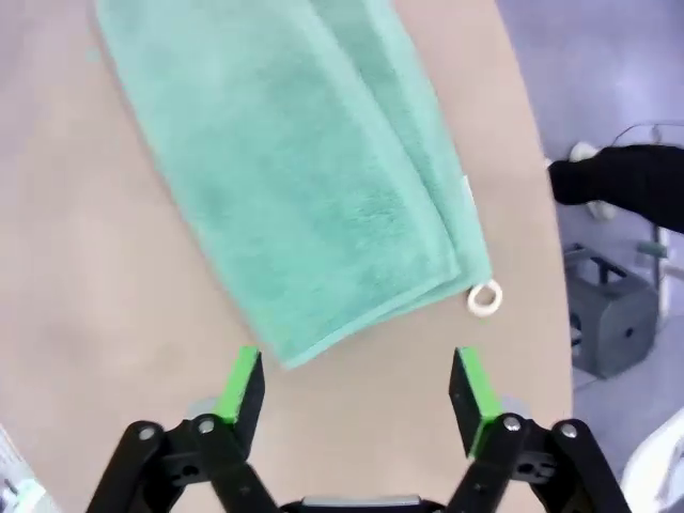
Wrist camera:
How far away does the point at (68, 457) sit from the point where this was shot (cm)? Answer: roughly 28.8cm
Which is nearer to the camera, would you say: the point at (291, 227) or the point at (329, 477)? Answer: the point at (291, 227)
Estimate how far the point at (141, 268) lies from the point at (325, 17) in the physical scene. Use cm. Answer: roughly 22.2cm
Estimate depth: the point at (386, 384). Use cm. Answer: roughly 30.0cm
